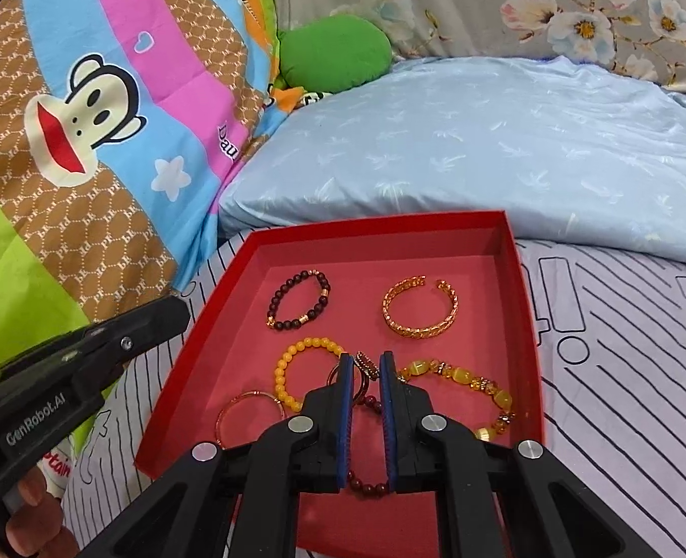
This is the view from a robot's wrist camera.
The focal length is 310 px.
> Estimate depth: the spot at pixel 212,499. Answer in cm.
about 5.3 centimetres
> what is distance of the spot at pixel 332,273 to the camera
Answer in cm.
about 29.7 centimetres
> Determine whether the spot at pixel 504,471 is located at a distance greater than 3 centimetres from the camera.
yes
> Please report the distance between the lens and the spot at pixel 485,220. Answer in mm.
about 233 millimetres
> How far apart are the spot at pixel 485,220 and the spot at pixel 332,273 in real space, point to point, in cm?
about 14.7 centimetres
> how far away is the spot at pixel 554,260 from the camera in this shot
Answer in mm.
about 227 millimetres
